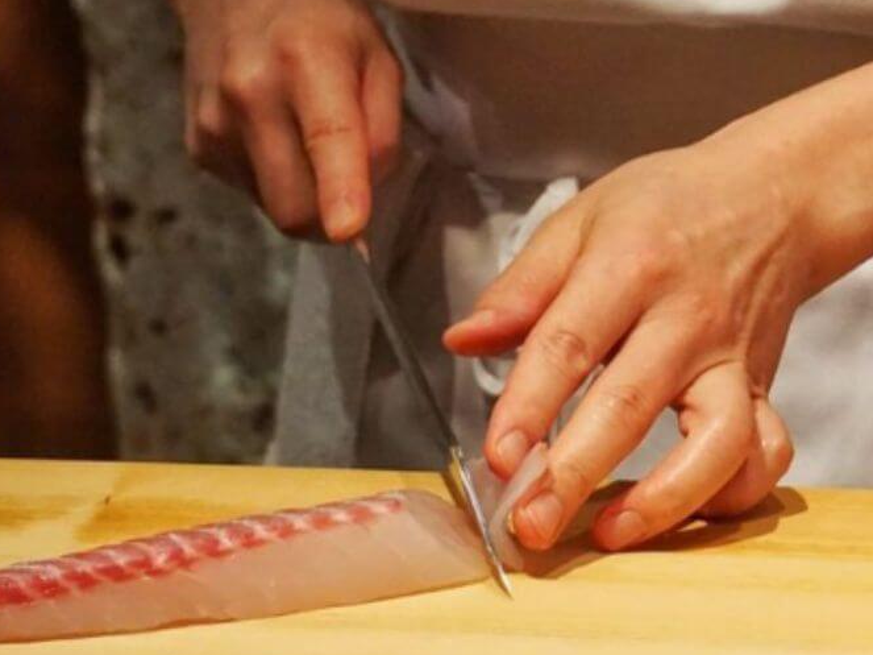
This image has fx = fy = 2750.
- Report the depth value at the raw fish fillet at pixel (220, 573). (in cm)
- 91.6 cm.
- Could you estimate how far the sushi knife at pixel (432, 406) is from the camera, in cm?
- 98.6 cm.
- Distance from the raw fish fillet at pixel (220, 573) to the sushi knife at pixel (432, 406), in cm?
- 11.2 cm.
